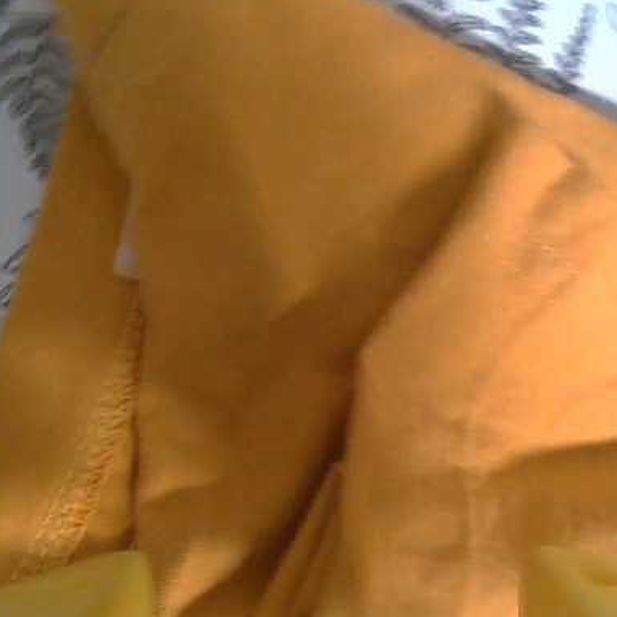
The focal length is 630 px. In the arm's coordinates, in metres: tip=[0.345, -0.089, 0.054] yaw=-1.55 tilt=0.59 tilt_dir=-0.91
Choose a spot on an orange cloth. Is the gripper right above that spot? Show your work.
Orange cloth: pixel (459, 329)
Going straight down, the gripper lands at: (317, 560)
Gap right in the picture ≈ 0.033 m
Gap up in the picture ≈ 0.035 m
Picture right, in the arm's axes = (cos(yaw), sin(yaw)) = (cos(-1.55), sin(-1.55)) = (0.021, -1.000)
Picture up, in the arm's axes = (-sin(yaw), cos(yaw)) = (1.000, 0.021)
Move = gap right × picture right + gap up × picture up = 0.033 × (0.021, -1.000) + 0.035 × (1.000, 0.021) = (0.036, -0.032) m
Target = tip + move = (0.345, -0.089) + (0.036, -0.032) = (0.381, -0.121) m
Distance to move = √(0.036² + (-0.032)²) = 0.048 m
Lined up (within 0.02 m)? 0.048 ≥ 0.02, so no
